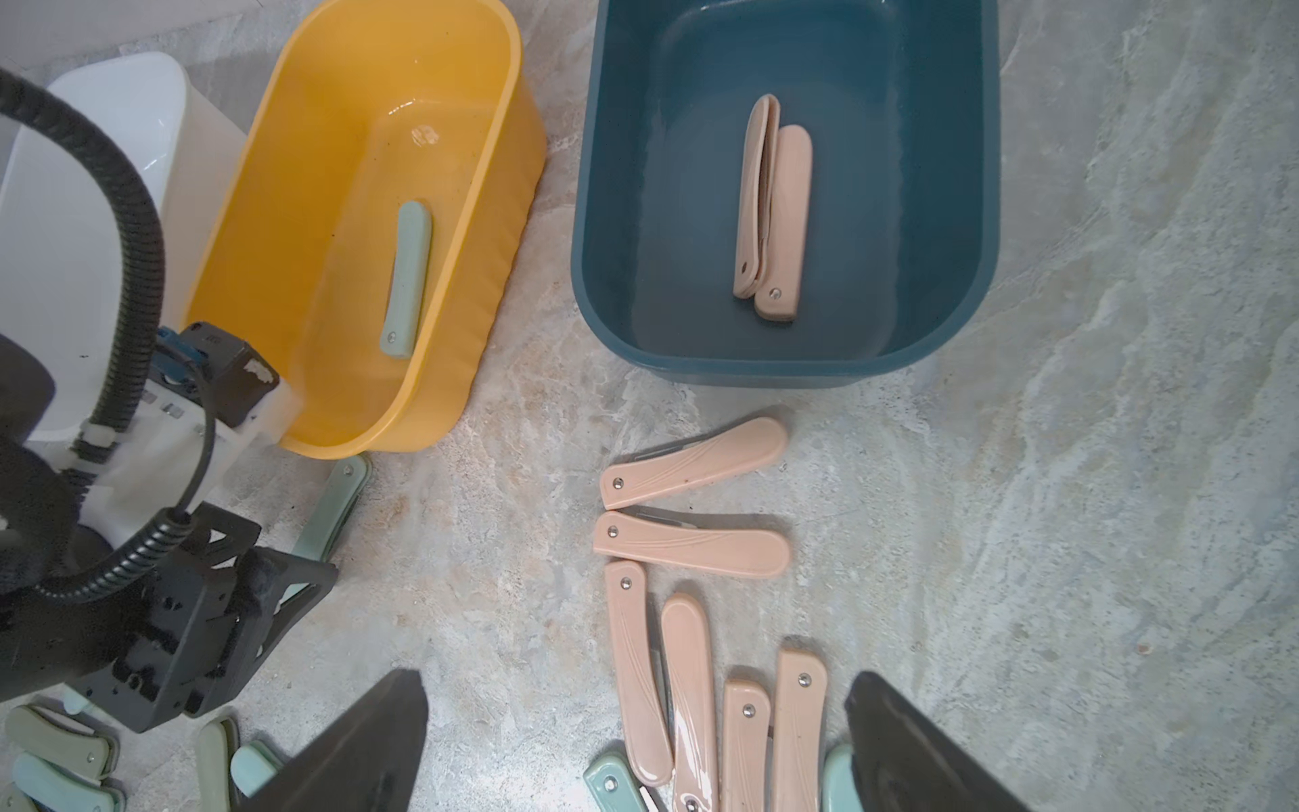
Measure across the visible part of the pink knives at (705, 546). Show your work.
Actual size ≈ 10.0 cm
Opposite edges: (594, 530), (791, 559)
Size in the image = √((791 − 594)² + (559 − 530)²) = 199 px
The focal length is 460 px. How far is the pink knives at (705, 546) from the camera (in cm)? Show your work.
Distance from the camera = focal length × actual size / size in the image = 460 × 10.0 / 199 = 23.1 cm
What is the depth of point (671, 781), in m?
0.226
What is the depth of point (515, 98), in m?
0.231
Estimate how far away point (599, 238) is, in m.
0.219
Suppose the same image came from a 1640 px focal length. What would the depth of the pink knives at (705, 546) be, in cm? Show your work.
Distance from the camera = focal length × actual size / size in the image = 1640 × 10.0 / 199 = 82.4 cm
